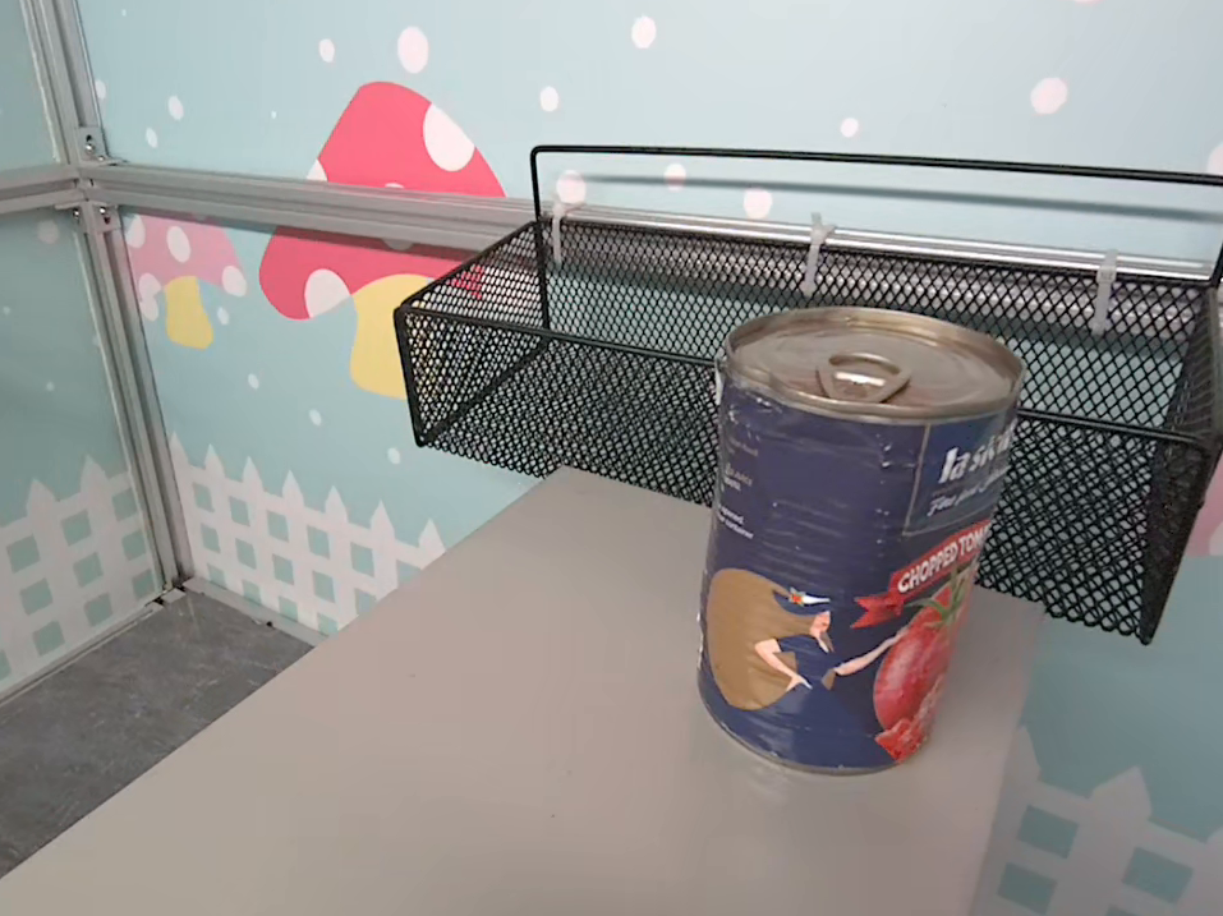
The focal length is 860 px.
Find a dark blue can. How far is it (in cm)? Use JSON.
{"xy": [863, 404], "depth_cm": 20.0}
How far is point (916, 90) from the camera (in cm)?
45.5
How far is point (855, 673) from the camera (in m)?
0.230
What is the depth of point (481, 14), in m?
0.580
